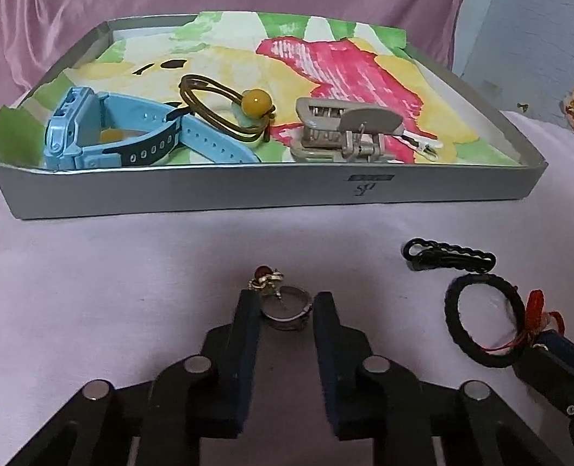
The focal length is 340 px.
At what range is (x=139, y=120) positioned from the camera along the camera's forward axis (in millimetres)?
164

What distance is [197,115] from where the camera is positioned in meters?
0.162

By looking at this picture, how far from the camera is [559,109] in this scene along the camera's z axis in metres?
0.809

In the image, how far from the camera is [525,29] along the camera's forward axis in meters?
0.841

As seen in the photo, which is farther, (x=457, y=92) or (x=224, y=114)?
(x=457, y=92)

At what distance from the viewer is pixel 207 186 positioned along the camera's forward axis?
139 mm

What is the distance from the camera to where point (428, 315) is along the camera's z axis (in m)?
0.139

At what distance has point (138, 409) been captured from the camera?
67mm

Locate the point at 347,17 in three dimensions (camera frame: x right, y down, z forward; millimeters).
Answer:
(184, -653, 851)

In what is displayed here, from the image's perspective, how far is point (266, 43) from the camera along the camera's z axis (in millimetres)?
296

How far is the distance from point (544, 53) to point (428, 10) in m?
0.470

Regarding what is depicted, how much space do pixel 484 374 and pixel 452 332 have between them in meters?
0.026

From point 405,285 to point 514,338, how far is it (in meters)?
0.069

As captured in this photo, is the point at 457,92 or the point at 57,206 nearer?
the point at 57,206

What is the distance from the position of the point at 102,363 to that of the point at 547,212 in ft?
1.028

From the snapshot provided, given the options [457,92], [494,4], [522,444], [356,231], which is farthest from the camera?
[494,4]

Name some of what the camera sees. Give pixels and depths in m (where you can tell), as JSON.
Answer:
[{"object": "black scalloped hair clip", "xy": [448, 256], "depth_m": 0.154}, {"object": "small silver ring", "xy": [288, 309]}, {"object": "tiny red-beaded gold charm", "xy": [267, 276], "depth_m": 0.132}, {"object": "blue wristwatch", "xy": [100, 136], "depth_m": 0.162}, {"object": "grey cardboard tray", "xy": [236, 194], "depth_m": 0.148}, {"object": "pink cloth-covered table", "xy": [73, 300], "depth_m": 0.114}]

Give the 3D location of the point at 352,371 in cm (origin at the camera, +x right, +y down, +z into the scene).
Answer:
(1.7, 3.5, 7.9)
